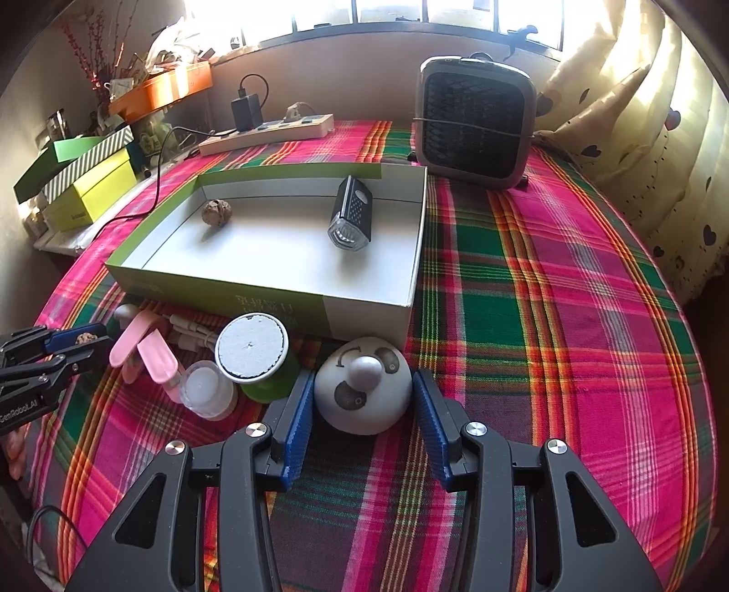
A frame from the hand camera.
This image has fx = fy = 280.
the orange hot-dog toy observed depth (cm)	Orange hot-dog toy not found
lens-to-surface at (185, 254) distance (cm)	20.4
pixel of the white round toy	(363, 387)
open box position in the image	(365, 305)
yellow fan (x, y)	Not visible
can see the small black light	Yes
